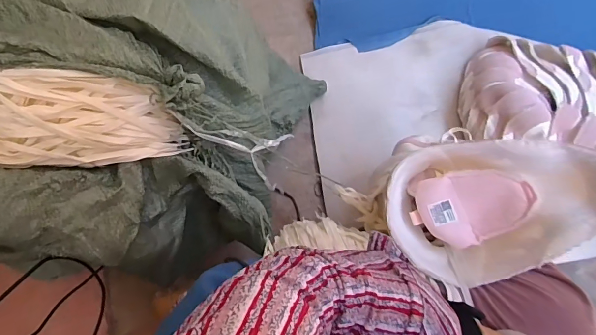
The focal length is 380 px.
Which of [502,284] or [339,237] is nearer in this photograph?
[502,284]

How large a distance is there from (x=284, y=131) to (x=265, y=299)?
0.592 metres

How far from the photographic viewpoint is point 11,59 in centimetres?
37.4

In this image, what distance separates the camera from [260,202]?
1.951 ft

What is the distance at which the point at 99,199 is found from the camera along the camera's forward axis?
1.393 feet

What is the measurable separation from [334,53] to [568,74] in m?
0.480

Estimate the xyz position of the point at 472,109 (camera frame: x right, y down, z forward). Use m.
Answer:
(0.370, -0.127, 0.846)

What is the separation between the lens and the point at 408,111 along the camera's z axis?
91.7cm

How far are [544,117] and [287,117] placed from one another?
0.485m

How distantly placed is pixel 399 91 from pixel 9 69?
780mm

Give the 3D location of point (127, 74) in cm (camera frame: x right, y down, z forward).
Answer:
(-19.6, -10.7, 41.3)

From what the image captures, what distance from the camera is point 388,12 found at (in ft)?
2.990

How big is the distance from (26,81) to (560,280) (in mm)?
601

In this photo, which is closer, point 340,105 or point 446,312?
point 446,312

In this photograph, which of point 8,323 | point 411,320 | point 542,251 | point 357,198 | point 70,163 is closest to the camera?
point 411,320

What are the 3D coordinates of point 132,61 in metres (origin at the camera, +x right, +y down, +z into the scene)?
(-0.197, -0.126, 0.424)

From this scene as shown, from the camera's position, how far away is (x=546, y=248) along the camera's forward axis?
38.9cm

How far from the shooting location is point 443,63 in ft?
3.000

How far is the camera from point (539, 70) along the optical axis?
82.6 centimetres

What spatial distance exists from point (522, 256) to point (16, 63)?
56.1 centimetres

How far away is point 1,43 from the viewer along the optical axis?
14.62 inches

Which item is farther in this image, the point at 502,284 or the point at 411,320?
the point at 502,284

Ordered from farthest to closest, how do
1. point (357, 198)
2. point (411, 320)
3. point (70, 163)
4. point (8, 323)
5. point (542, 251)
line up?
point (8, 323), point (357, 198), point (70, 163), point (542, 251), point (411, 320)
